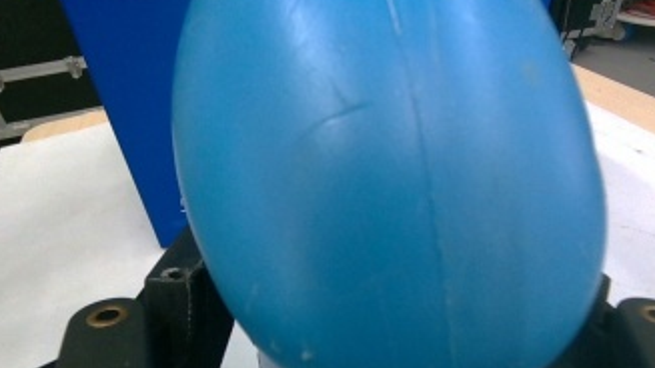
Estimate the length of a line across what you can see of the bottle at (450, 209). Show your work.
Actual size ~ 5.7 cm
Endpoints: (187, 209), (603, 209)
Size in the image = 603 - 187 = 416 px
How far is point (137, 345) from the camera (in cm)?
6.1
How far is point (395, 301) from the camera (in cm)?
5.0
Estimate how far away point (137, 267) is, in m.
0.26
